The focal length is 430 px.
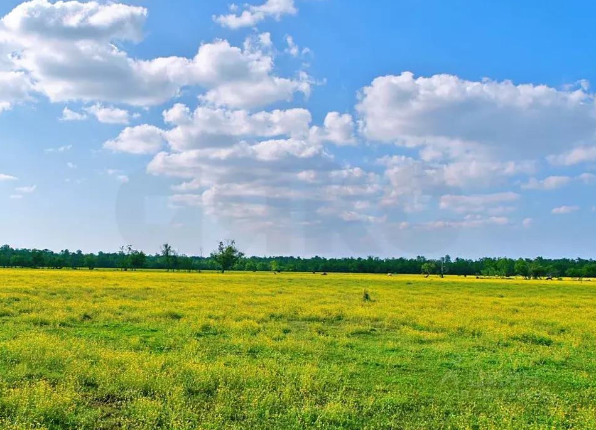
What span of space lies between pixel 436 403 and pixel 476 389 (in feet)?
5.74

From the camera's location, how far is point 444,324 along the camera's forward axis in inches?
793

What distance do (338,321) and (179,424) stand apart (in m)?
14.1

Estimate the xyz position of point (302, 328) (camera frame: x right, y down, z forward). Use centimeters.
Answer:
(19, 504, 1894)

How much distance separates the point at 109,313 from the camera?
20963mm

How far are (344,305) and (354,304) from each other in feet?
5.26

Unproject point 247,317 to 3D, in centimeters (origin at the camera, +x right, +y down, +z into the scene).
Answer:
(-247, 506, 2091)

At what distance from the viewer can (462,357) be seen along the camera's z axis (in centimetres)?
1386

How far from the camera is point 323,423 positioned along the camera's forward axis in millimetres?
8227

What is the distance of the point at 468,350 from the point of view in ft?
49.5

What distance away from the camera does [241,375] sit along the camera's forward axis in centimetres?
1061

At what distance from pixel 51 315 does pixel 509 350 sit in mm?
19260

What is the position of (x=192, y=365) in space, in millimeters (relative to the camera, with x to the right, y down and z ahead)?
(-2766, 3956, 11166)

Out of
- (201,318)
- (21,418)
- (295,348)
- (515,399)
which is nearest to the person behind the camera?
(21,418)

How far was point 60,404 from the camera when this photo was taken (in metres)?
8.46

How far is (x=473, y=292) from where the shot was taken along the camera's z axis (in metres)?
47.5

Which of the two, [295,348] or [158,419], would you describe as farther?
[295,348]

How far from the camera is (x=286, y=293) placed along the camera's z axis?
36846 mm

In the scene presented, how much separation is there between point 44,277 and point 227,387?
169 feet

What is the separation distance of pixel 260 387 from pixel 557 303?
32.7 m

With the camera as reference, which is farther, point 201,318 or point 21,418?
point 201,318

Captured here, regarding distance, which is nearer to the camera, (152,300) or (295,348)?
(295,348)

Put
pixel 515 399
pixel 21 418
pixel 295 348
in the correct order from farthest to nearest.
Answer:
pixel 295 348, pixel 515 399, pixel 21 418
